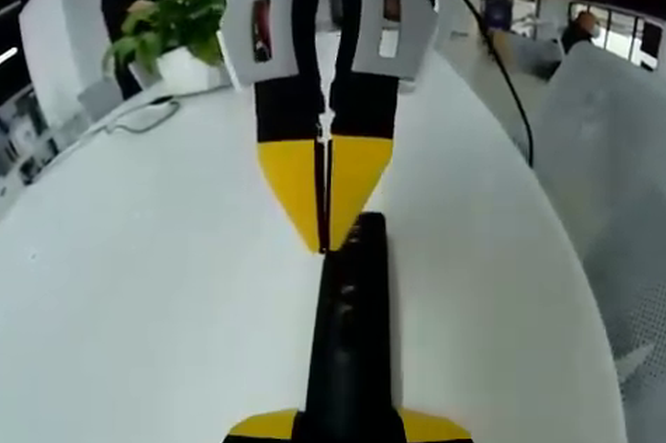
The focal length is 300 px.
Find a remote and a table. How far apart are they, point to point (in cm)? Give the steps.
Remote: at (348, 349), depth ≈ 13.1 cm
Table: at (112, 321), depth ≈ 15.9 cm
Gap across the image ≈ 17.0 cm
Depth gap = 15.9 - 13.1 = 2.8 cm
Distance = √(gap across the image² + depth gap²) = √(17.0² + 2.8²) = 17.2 cm
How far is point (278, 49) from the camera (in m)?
0.078
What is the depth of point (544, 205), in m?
0.210
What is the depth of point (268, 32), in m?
0.078
